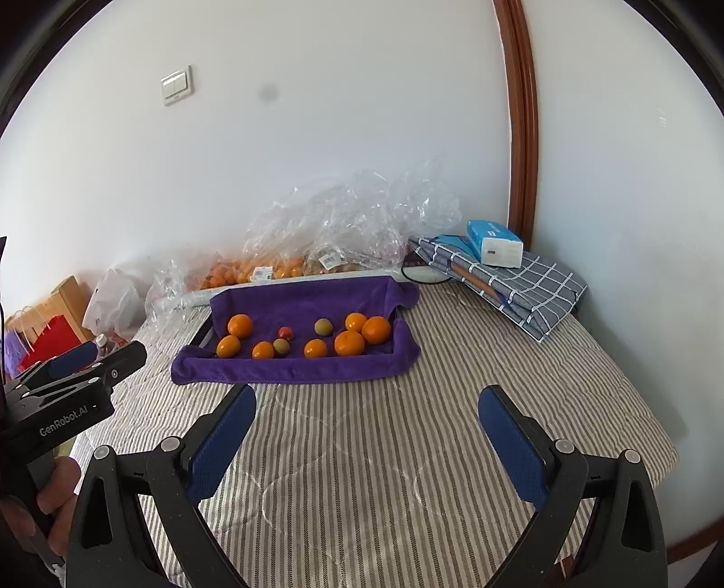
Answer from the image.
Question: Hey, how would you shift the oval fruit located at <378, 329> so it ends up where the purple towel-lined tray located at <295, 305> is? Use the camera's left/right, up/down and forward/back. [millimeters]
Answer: Left 146 millimetres, then up 34 millimetres, then forward 122 millimetres.

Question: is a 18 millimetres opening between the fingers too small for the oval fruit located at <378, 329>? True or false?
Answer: True.

